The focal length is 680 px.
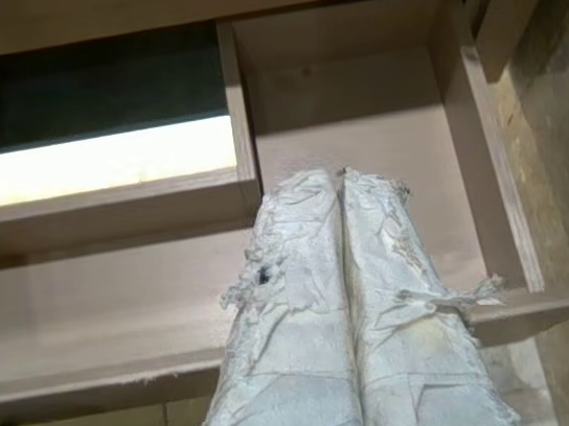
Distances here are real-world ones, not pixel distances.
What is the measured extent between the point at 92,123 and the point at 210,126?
16.6 centimetres

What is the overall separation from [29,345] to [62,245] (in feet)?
0.409

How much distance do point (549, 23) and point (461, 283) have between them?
32.3 cm

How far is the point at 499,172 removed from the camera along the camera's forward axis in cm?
72.1

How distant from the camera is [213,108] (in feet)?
3.049

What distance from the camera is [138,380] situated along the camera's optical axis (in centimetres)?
58.8

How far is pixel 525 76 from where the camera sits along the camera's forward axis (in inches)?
35.45

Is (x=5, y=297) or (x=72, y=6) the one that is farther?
(x=5, y=297)

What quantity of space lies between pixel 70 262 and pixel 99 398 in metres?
0.243

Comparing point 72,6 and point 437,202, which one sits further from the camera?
point 437,202

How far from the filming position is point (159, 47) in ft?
3.167

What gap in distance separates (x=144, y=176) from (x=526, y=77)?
522 mm

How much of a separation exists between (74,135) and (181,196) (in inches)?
10.72

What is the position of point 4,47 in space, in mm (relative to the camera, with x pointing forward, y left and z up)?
(720, 298, 176)

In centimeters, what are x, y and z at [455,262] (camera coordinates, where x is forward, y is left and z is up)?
(80.9, -20.4, -6.0)

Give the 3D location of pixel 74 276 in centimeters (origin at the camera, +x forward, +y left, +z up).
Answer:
(82.2, 25.6, -7.7)

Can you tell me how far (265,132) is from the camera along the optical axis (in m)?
0.876

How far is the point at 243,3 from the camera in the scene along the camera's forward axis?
0.719 meters

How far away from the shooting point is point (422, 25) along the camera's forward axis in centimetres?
85.9

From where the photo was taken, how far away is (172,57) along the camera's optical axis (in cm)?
96.1
